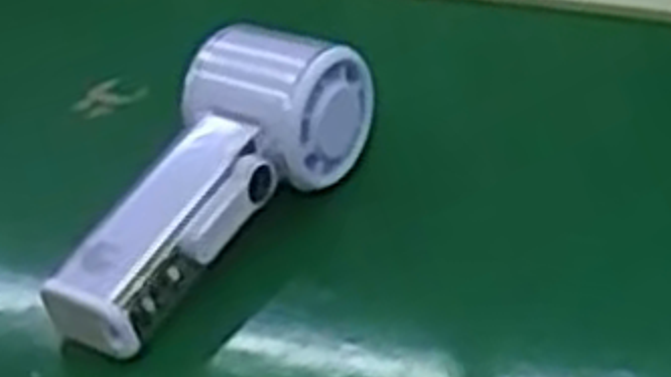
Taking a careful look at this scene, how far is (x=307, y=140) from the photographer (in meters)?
0.586

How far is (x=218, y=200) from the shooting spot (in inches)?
22.24

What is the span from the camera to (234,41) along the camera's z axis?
59.8 cm

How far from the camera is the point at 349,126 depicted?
0.604m

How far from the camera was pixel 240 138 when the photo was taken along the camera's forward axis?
57.1cm
